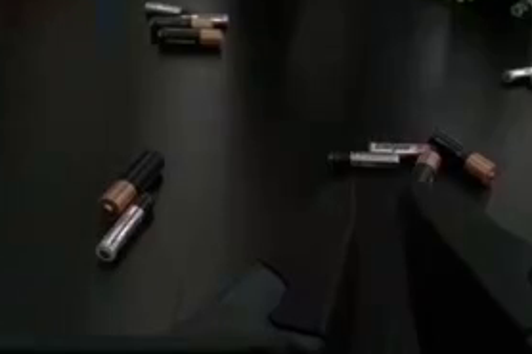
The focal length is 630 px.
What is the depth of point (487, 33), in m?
0.612
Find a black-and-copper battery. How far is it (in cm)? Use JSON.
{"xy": [477, 165], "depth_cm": 38.7}
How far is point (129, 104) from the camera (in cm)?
41.2
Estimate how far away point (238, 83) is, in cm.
45.8
